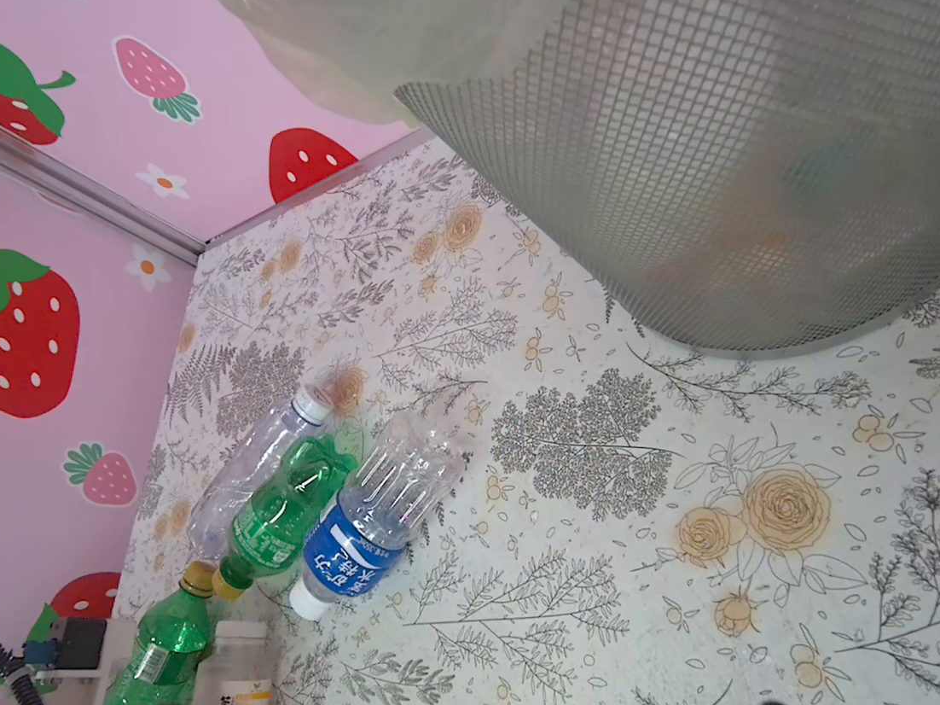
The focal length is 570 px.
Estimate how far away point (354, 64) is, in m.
0.155
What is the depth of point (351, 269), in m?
0.583
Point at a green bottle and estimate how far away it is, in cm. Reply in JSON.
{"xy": [275, 520], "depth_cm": 45.2}
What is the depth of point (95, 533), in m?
0.741
